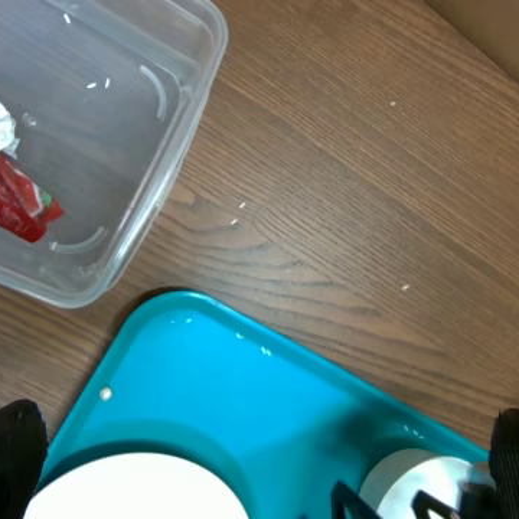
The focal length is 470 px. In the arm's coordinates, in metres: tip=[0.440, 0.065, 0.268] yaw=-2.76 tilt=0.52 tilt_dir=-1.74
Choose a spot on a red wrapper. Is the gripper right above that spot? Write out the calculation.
Red wrapper: at (13, 203)
Spot straight below the gripper: (165, 299)
Offset right in the image ~ -0.098 m
Offset up in the image ~ 0.065 m
Image right, in the arm's axes = (cos(yaw), sin(yaw)) = (cos(-2.76), sin(-2.76)) = (-0.928, -0.372)
Image up, in the arm's axes = (-sin(yaw), cos(yaw)) = (0.372, -0.928)
Move = offset right * image right + offset up * image up = -0.098 * (-0.928, -0.372) + 0.065 * (0.372, -0.928) = (0.115, -0.024) m
New position = tip + move = (0.440, 0.065) + (0.115, -0.024) = (0.555, 0.041) m
Length of the move = sqrt(0.115**2 + (-0.024)**2) = 0.117 m
Lined up (within 0.02 m)? 0.117 >= 0.02, so no
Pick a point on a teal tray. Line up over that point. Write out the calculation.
Teal tray: at (231, 401)
Spot straight below the gripper: (165, 299)
Offset right in the image ~ 0.052 m
Offset up in the image ~ -0.082 m
Image right, in the arm's axes = (cos(yaw), sin(yaw)) = (cos(-2.76), sin(-2.76)) = (-0.928, -0.372)
Image up, in the arm's axes = (-sin(yaw), cos(yaw)) = (0.372, -0.928)
Move = offset right * image right + offset up * image up = 0.052 * (-0.928, -0.372) + (-0.082) * (0.372, -0.928) = (-0.079, 0.057) m
New position = tip + move = (0.440, 0.065) + (-0.079, 0.057) = (0.361, 0.122) m
Length of the move = sqrt((-0.079)**2 + 0.057**2) = 0.097 m
Lined up before the move (within 0.02 m)? 0.097 >= 0.02, so no
